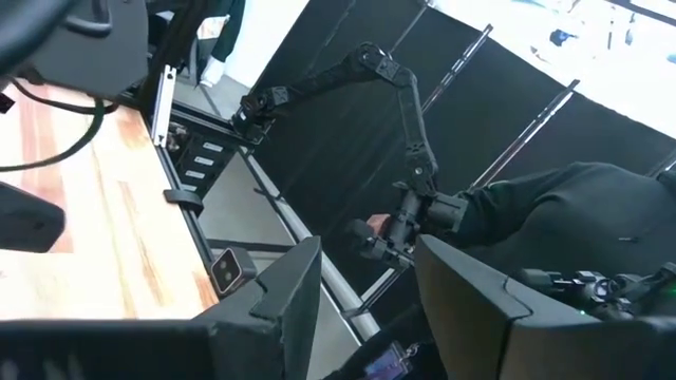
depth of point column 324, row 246 The camera is separated from point column 324, row 246 by 2.38m.
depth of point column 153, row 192 The camera is separated from point column 153, row 192 by 0.50m.
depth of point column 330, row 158 The camera is separated from point column 330, row 158 by 2.46m.
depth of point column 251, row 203 The camera is separated from point column 251, row 203 by 2.53m.
